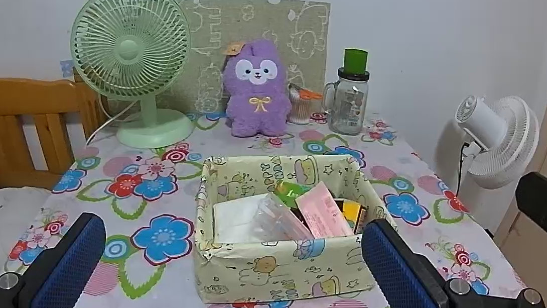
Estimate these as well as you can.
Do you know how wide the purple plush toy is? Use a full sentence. Measured across, the purple plush toy comes to 0.130 meters.
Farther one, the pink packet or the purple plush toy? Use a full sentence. For the pink packet versus the purple plush toy, the deeper object is the purple plush toy.
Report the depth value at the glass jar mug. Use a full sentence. The distance between the lens and the glass jar mug is 0.642 meters.
